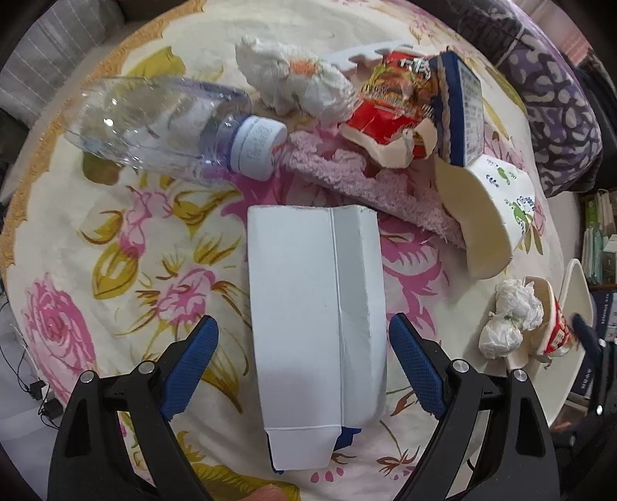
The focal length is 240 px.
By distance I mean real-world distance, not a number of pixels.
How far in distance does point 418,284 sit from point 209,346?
0.122 meters

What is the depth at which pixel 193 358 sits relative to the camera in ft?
0.275

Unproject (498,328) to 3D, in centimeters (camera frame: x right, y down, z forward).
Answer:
(13.4, 5.1, 11.7)

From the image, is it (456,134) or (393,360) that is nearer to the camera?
(456,134)

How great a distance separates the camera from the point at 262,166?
10.4 centimetres

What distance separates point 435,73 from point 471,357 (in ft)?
0.607

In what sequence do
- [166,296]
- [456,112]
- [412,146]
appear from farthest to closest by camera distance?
[166,296], [412,146], [456,112]

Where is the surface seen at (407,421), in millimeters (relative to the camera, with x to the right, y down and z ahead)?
(73, 118, 127)

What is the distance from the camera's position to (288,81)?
0.341ft

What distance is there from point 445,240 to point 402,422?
0.425 feet

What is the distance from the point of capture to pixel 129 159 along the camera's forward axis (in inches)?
4.86

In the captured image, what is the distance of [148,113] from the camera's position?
0.322 feet

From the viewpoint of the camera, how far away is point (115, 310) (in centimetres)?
11.7

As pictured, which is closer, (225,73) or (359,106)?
(359,106)

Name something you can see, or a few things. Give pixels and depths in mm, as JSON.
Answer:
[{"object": "flat white carton", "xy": [316, 327], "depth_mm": 99}, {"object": "bed", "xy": [116, 239], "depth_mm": 122}]

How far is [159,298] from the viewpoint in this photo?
12.3cm

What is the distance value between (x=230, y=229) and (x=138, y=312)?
80mm

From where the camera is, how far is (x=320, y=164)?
116 millimetres
